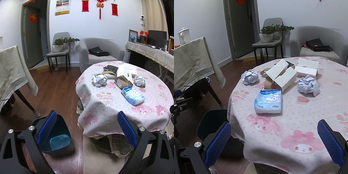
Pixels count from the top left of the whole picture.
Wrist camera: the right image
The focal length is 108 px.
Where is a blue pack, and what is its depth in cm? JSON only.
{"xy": [269, 101], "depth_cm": 23.8}
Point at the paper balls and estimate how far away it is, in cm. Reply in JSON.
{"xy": [250, 76], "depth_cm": 32.4}
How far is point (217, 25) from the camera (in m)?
1.75
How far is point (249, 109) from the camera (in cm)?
24.7
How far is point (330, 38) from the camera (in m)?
1.21
